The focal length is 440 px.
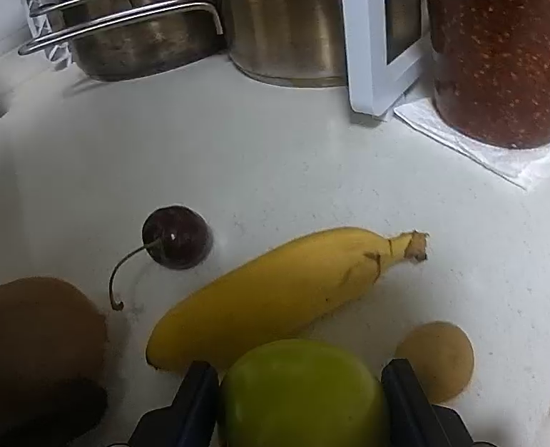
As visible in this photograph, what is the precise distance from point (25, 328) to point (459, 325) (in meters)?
0.149

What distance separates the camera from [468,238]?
0.586ft

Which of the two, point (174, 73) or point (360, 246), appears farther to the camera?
point (174, 73)

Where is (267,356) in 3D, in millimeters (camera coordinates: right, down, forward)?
(-2, 33, 105)

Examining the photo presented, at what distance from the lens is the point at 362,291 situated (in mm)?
158

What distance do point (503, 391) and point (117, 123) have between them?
297 millimetres

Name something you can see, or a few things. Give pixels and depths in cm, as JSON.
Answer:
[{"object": "small tan fruit", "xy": [438, 360], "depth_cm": 12.9}, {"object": "banana", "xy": [284, 296], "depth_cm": 14.2}, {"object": "cherry", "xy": [177, 237], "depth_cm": 17.8}, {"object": "green apple", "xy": [303, 423], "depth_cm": 9.0}, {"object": "jar", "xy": [517, 22], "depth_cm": 16.5}]

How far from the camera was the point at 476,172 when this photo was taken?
0.210 metres

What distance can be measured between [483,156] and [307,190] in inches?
3.76

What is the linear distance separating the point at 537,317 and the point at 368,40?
14.8cm

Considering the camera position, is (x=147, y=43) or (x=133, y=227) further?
(x=147, y=43)

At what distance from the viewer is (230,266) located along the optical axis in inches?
7.40

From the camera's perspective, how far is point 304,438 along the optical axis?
0.089m

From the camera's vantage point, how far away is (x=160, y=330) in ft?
0.470

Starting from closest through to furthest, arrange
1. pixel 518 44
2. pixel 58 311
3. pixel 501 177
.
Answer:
1. pixel 58 311
2. pixel 518 44
3. pixel 501 177

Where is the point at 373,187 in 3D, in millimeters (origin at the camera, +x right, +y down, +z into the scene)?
(48, -18, 212)

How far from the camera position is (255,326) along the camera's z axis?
0.460 feet

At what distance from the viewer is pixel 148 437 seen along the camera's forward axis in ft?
0.268
